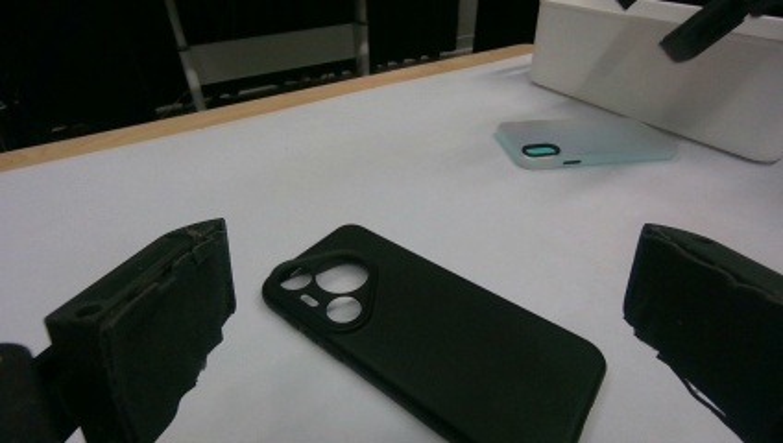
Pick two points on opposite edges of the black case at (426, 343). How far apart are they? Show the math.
Actual size ≈ 16.3 cm
Edge pixels: (275, 268), (584, 423)
Apparent size = √((584 − 275)² + (423 − 268)²) = 346 px
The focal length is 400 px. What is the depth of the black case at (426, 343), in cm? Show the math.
Depth = focal length × actual size ÷ apparent size = 400 × 16.3 ÷ 346 = 18.8 cm
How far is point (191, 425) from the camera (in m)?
0.16
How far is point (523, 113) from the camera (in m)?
0.42
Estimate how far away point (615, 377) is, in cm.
18.4
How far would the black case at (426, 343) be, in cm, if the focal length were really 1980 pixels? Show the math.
Depth = focal length × actual size ÷ apparent size = 1980 × 16.3 ÷ 346 = 93.3 cm
